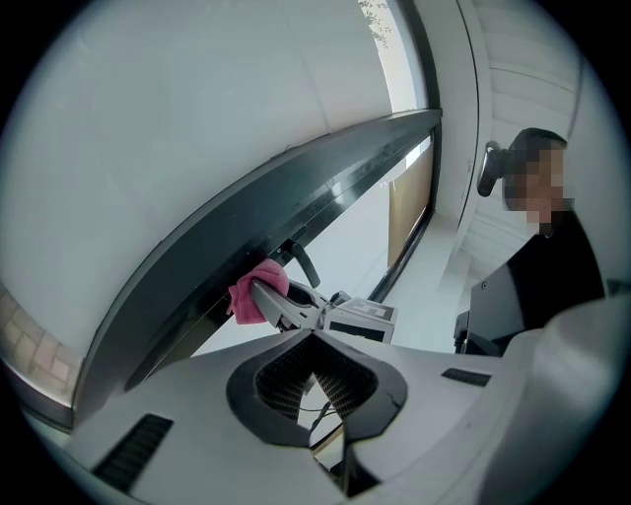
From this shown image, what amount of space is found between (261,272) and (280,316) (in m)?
0.071

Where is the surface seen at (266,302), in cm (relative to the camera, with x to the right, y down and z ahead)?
(-6.6, 7.4, 19.0)

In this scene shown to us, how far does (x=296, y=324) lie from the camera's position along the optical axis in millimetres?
163

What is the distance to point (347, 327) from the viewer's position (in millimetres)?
137

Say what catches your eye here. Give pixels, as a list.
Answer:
- glass door [197, 138]

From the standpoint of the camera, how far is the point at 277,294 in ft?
0.655

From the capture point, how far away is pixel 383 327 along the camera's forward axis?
131 mm

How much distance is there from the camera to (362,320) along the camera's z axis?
0.448 ft

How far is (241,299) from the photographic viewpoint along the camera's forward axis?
0.205 meters

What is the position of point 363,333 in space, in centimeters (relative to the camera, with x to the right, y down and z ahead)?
(4.8, 8.6, 13.3)

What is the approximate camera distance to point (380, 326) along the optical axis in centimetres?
13.2

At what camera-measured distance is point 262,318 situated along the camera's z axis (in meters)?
0.204
